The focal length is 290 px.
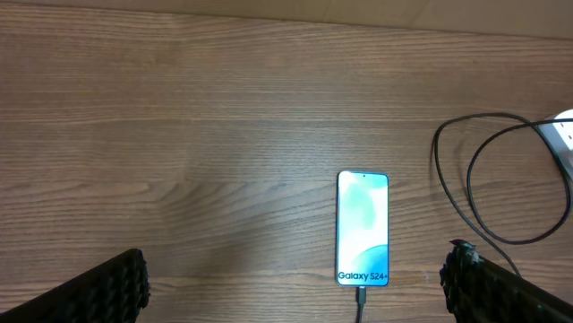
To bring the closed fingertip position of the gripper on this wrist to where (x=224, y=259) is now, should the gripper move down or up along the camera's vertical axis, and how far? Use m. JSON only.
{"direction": "down", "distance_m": 0.097}

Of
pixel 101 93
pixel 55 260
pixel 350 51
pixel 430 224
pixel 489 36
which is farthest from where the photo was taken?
pixel 489 36

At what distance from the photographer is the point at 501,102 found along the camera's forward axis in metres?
0.482

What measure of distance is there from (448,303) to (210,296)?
13.83 inches

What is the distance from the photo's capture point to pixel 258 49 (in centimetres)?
44.3

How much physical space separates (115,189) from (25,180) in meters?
0.112

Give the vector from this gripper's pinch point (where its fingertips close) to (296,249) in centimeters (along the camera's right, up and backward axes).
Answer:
(1.4, -8.8, -30.9)

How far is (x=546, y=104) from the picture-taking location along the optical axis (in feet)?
1.617

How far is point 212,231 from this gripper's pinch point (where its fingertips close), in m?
0.320

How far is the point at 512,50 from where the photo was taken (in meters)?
0.502

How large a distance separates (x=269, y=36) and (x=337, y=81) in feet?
0.417

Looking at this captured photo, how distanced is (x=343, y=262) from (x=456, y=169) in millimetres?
232

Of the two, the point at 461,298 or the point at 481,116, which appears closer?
the point at 461,298

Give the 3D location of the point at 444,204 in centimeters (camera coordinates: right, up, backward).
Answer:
(24.0, -6.4, -44.2)

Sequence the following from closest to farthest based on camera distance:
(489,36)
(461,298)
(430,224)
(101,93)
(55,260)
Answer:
(461,298) < (55,260) < (101,93) < (430,224) < (489,36)

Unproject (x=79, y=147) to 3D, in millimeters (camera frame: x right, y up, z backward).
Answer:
(-281, 20, -389)

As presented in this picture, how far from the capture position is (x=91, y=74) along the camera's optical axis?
1.332ft

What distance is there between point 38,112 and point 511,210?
0.707 m

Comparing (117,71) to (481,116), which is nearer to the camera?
(117,71)

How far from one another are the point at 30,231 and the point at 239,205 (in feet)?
0.864

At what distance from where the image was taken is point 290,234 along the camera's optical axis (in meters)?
0.406

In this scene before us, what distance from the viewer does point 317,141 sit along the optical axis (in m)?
0.432

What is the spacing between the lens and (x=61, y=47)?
40.6 centimetres

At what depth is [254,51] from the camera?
0.442 meters

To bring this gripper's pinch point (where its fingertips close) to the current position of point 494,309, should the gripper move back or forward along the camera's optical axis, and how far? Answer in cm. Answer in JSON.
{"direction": "back", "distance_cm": 2.4}

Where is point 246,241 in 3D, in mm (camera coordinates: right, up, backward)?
(-56, -109, -397)
